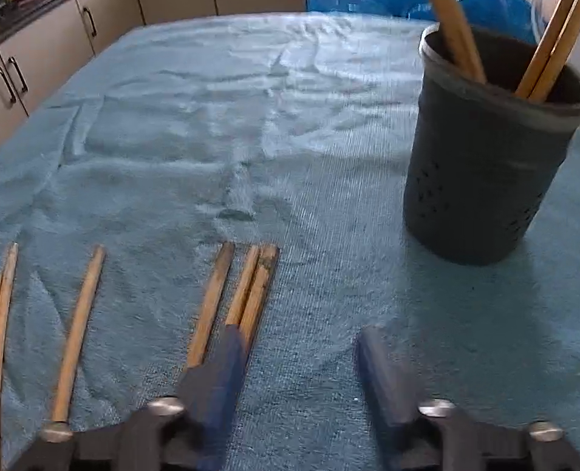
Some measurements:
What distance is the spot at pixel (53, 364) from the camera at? About 160 mm
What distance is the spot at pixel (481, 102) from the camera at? About 115 mm
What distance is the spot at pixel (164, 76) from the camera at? About 352 mm
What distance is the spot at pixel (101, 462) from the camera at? About 62 mm
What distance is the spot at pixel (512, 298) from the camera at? About 165 mm
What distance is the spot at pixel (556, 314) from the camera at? About 156 mm
